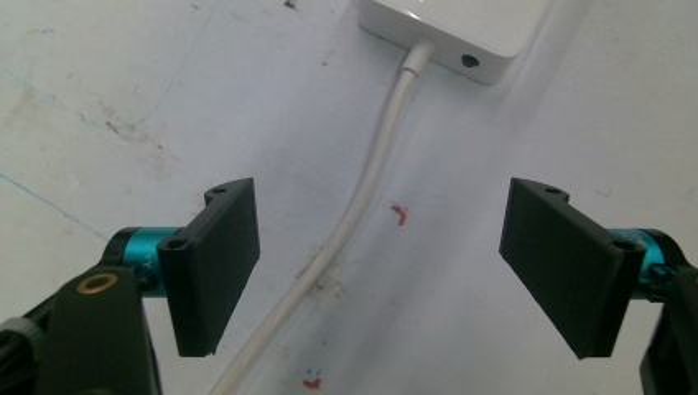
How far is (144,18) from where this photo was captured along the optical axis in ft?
0.70

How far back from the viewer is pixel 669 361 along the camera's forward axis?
6.6 cm

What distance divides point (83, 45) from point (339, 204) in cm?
18.7

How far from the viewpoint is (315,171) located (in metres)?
0.19

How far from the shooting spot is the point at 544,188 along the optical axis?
10.1 cm

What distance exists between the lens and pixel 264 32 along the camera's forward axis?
20.6cm

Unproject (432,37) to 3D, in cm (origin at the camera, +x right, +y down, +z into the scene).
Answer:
(4.0, -7.8, 17.3)

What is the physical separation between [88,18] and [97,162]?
92 mm

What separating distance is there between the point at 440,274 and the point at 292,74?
0.14 metres

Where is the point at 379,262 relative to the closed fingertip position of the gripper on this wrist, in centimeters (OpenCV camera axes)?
(0.6, 2.6, 7.1)

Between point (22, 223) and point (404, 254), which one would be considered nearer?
point (404, 254)

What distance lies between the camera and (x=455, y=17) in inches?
6.51

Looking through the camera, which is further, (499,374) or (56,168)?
(56,168)

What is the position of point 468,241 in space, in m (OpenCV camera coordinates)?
(0.061, 0.022, 0.182)

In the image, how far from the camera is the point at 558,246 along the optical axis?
8.6cm

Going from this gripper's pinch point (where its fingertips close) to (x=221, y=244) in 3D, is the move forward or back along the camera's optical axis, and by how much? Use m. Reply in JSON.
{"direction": "back", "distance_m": 0.028}

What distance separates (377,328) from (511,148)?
4.53 inches

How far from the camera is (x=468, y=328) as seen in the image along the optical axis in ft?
0.58

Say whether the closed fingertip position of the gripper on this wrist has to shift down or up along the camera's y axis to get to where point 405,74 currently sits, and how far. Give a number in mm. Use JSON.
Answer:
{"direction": "up", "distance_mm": 69}

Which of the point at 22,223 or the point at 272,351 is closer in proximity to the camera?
the point at 272,351

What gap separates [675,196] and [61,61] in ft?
1.15

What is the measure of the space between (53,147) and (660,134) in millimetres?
334

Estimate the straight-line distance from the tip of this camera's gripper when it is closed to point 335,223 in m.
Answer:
0.08

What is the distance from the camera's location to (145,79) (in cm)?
21.0

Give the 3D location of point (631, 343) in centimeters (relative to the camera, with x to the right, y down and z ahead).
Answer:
(13.5, 7.0, 17.0)
